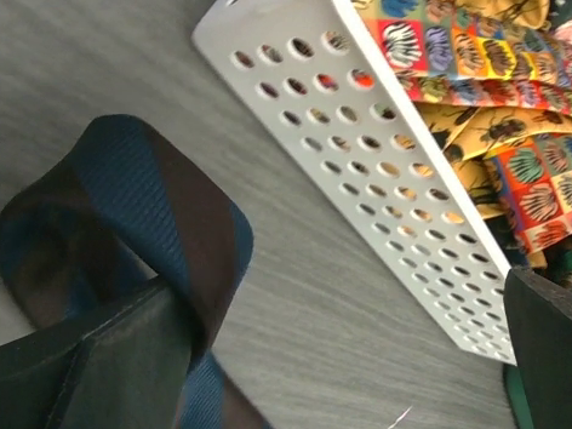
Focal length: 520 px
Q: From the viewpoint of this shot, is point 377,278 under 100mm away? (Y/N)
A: N.
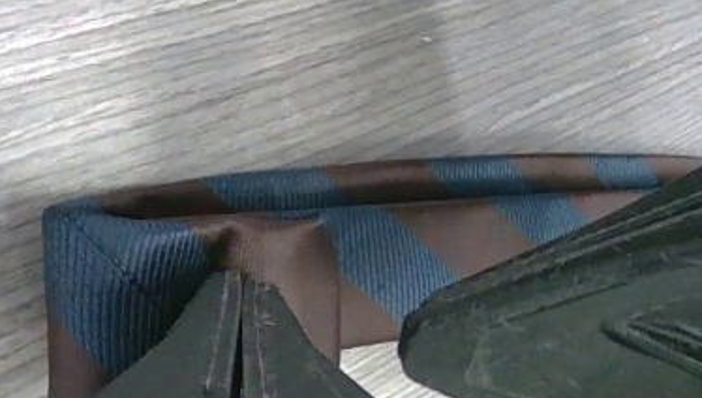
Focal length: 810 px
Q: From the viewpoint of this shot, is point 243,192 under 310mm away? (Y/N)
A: Y.
